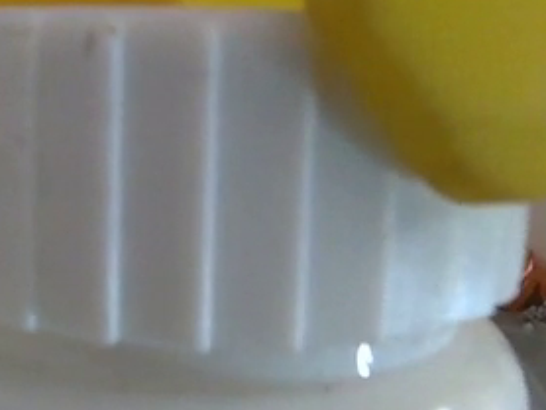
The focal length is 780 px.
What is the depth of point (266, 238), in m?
0.050
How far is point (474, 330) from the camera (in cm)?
6.2
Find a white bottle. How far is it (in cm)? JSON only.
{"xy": [211, 405], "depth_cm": 5.2}
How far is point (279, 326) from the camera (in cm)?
5.2
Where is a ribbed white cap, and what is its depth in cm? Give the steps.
Location: (136, 175)
Opposite edges: (213, 10), (213, 352)
Size in the image = 352 - 10 = 342 px
True size: about 2.2 cm
Depth = focal length * true size / size in the image = 780 * 2.2 / 342 = 5.0 cm
